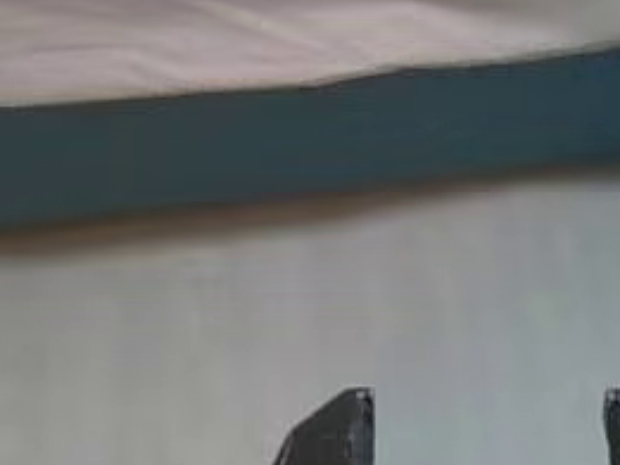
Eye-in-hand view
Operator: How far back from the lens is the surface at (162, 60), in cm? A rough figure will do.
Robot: 70 cm.
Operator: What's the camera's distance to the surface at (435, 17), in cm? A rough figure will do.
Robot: Maybe 69 cm.
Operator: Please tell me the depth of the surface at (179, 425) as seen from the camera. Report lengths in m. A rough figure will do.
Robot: That's 0.82 m.
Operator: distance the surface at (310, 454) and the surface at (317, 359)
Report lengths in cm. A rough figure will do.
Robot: They're about 75 cm apart.
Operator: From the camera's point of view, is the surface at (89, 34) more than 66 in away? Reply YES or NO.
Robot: NO.
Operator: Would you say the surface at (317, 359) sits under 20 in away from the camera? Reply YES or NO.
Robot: NO.
